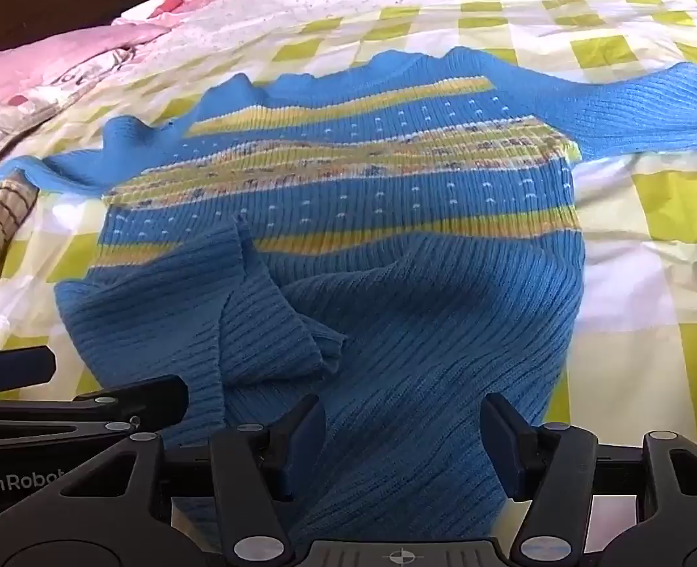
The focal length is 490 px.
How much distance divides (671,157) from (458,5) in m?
0.44

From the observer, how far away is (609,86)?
286mm

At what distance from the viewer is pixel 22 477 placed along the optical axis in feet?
0.29

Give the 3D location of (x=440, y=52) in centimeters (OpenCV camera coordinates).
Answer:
(8.5, -22.6, 43.4)

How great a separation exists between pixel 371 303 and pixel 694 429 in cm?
14.7

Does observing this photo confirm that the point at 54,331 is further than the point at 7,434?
Yes

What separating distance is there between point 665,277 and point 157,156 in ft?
1.32

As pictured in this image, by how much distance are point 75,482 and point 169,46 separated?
1.03 metres

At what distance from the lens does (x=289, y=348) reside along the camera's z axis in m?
0.20

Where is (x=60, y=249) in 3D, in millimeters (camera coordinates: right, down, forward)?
(-260, -31, 385)

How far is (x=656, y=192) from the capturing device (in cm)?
23.9

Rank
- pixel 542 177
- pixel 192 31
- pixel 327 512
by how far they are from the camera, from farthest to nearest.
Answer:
pixel 192 31 → pixel 542 177 → pixel 327 512

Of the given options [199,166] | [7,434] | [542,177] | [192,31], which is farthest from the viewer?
[192,31]

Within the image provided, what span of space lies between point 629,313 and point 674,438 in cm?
13.9

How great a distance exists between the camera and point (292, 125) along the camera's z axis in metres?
0.39

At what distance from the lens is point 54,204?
429mm

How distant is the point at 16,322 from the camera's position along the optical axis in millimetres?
330

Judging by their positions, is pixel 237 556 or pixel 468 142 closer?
pixel 237 556

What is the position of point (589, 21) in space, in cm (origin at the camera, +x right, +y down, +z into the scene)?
(25.8, -29.2, 43.6)

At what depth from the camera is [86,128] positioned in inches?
24.00

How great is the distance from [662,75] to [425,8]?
409 mm

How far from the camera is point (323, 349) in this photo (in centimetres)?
20.1
